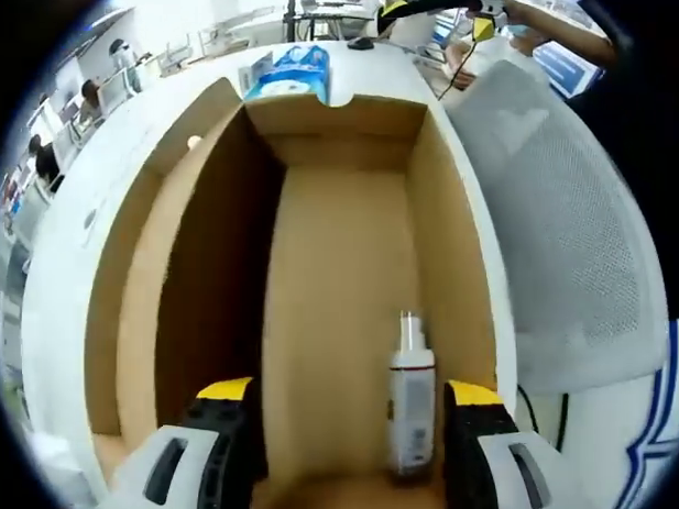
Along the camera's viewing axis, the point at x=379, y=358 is 0.157 meters out.
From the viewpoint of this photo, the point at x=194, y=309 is 0.110 meters away.
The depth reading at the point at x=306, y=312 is 0.171 meters.
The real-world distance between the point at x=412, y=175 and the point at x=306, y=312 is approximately 0.158 meters.
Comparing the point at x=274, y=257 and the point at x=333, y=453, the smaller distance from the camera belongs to the point at x=333, y=453.
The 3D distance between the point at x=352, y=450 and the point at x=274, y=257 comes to 0.167 meters.
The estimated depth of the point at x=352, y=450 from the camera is 0.126 meters.
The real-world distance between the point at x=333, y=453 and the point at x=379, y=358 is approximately 0.084 meters.
